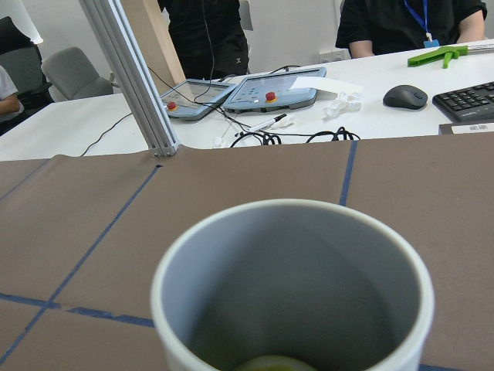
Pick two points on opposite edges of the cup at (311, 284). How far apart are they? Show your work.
Real size ≈ 10.1 cm
Edge pixels: (152, 284), (431, 284)
Size in the image = 431 − 152 = 279 px
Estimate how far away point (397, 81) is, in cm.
100.5
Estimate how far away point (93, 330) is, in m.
0.462
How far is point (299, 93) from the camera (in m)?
1.037
